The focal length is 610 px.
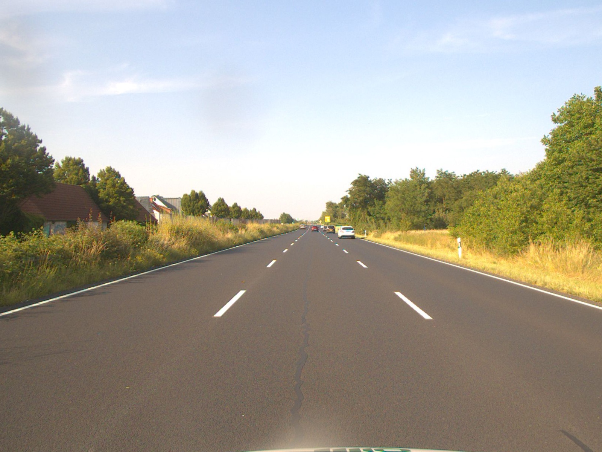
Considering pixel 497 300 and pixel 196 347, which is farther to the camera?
pixel 497 300

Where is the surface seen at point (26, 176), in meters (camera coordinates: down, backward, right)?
(-3.63, -48.08, -21.26)

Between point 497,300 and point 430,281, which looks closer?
point 497,300

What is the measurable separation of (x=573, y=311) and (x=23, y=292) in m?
10.6

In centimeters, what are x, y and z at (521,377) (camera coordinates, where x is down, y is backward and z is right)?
(147, -609, 225)

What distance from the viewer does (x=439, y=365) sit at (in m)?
6.64

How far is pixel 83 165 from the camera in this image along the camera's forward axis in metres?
77.6

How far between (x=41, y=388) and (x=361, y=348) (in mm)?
3607

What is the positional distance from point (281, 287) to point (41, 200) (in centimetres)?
5204

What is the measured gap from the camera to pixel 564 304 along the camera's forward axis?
11.9 m

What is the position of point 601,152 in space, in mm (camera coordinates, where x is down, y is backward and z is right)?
(-4411, -37639, 19059)

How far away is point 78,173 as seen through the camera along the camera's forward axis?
251ft

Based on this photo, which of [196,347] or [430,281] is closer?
[196,347]

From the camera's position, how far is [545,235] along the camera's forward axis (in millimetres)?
29777

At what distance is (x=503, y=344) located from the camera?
787cm

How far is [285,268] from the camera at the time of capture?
21203 mm

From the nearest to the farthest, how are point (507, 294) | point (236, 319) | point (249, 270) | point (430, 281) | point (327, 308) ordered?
point (236, 319) → point (327, 308) → point (507, 294) → point (430, 281) → point (249, 270)

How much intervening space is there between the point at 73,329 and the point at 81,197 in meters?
67.3

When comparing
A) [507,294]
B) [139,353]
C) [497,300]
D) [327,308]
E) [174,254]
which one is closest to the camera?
[139,353]

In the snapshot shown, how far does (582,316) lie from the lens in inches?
405

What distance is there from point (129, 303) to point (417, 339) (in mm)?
6188

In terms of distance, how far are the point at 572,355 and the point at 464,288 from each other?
25.1ft

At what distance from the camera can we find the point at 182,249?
28511mm
